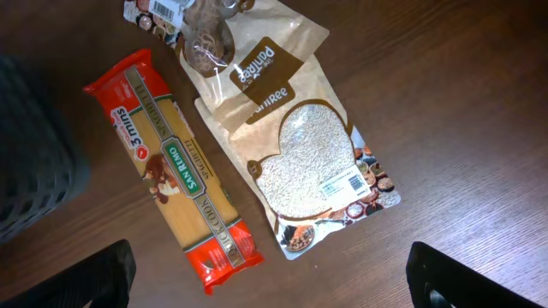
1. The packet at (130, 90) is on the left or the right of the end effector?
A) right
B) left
B
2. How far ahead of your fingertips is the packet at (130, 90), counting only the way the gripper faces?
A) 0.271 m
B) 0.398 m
A
